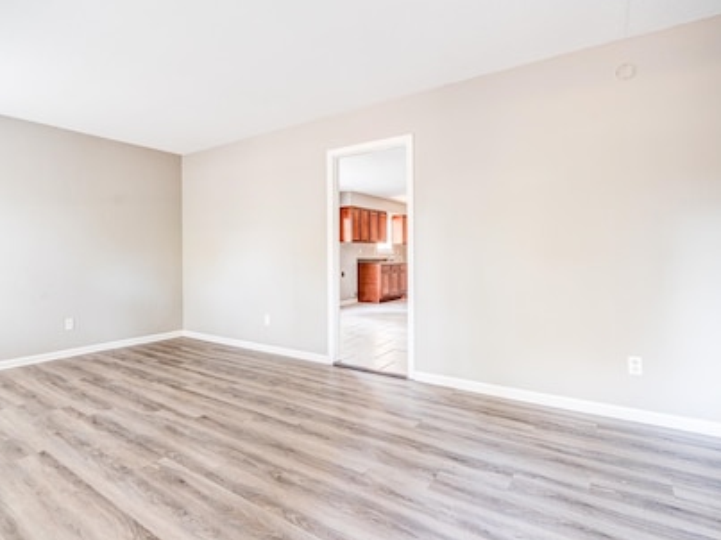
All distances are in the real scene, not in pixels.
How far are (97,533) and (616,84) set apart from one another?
3728 mm

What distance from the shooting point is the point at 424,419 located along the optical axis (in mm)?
2823

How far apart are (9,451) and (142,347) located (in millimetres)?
2598

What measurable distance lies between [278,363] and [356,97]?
105 inches

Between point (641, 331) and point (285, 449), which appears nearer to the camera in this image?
point (285, 449)

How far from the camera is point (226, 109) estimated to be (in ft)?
12.2

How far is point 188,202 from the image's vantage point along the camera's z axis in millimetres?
5217

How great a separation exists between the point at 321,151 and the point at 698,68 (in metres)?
2.84

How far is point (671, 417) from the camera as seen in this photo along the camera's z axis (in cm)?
277

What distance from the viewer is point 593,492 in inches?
80.4

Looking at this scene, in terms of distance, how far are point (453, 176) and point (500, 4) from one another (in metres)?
1.31

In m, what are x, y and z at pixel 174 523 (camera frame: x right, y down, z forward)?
(-0.78, 1.03, 1.65)

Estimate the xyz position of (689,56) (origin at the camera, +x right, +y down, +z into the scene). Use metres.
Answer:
(1.94, -1.30, 2.63)

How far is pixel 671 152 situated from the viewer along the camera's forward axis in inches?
106

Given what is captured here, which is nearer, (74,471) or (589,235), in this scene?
(74,471)

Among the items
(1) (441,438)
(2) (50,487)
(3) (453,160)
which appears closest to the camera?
(2) (50,487)

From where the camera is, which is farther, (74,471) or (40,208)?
(40,208)

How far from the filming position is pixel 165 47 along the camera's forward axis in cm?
252

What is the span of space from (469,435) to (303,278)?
231 centimetres

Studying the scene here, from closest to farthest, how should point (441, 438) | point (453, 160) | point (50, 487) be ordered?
point (50, 487)
point (441, 438)
point (453, 160)

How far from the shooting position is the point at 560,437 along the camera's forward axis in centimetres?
261

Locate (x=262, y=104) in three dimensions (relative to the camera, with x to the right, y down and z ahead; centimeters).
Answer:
(-95, -156, 364)

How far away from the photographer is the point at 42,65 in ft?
8.56
